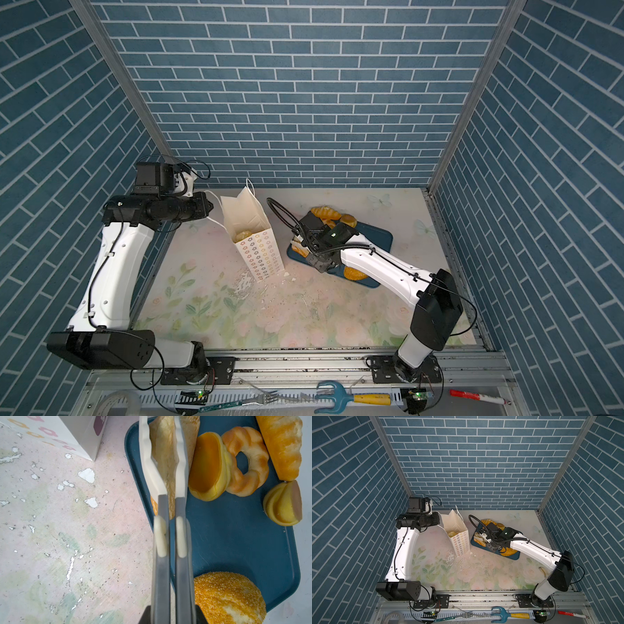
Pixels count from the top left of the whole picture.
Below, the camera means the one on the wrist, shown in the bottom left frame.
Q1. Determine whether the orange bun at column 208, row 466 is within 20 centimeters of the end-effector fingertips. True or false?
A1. true

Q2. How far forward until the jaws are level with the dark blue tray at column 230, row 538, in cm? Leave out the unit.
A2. 17.9

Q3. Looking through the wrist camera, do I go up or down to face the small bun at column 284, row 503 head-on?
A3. up

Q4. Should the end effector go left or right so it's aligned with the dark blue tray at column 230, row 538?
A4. right

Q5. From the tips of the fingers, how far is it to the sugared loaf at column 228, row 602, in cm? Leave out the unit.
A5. 17.0

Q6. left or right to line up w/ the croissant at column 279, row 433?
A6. right

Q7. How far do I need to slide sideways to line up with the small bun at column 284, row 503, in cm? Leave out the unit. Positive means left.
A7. -17.9

